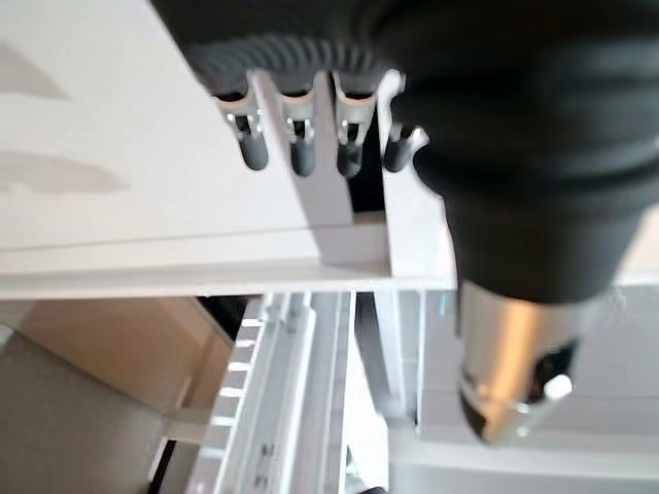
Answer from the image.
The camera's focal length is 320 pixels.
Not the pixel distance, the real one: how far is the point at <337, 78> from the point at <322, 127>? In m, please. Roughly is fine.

That's roughly 0.08 meters.

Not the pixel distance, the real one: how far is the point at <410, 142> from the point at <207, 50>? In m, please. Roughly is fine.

That's roughly 0.10 meters.

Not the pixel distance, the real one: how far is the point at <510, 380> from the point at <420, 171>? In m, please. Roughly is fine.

That's roughly 0.06 meters.

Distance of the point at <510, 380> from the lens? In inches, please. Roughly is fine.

The point at <510, 380> sits about 3 inches away.

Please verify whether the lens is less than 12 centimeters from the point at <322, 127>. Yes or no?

no

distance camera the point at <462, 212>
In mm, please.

Close to 63 millimeters.

